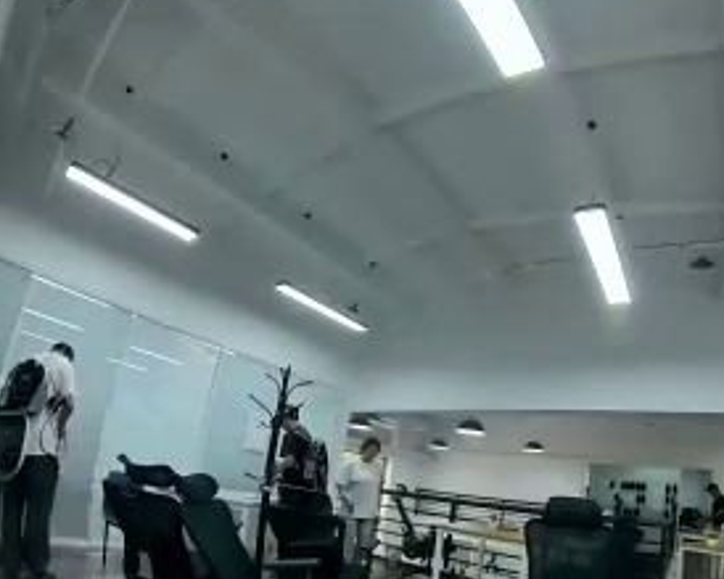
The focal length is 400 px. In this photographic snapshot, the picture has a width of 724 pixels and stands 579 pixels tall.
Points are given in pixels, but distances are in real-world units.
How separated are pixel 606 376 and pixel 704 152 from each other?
8.142 ft

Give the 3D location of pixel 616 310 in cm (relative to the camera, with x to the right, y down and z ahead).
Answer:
(280.8, 9.0, 396.3)

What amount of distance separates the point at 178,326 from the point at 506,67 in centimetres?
413.7

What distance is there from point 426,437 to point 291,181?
4242 millimetres

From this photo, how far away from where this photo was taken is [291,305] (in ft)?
18.65

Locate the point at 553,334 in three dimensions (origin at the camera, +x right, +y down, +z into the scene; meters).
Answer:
(2.208, 0.443, 4.365)

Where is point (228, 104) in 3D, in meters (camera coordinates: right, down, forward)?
(-1.125, -1.523, 3.498)

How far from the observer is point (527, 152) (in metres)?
3.05

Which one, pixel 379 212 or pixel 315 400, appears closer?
pixel 379 212

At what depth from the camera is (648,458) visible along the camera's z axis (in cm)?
421.9

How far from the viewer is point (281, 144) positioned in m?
3.79

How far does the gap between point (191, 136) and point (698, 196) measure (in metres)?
4.36

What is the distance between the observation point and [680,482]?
3.77 metres

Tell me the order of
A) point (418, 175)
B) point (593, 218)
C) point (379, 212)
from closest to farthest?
point (593, 218), point (418, 175), point (379, 212)

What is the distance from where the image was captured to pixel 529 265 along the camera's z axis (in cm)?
384.9

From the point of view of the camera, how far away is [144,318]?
439.9 centimetres

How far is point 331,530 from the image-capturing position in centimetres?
203.9

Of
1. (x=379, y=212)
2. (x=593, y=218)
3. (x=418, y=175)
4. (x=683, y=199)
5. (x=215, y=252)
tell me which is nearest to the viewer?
(x=593, y=218)

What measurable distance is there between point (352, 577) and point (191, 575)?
0.95 m

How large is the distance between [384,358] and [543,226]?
3172 millimetres

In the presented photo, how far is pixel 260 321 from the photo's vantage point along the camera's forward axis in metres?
5.32

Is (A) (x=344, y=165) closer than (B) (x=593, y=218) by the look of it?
No
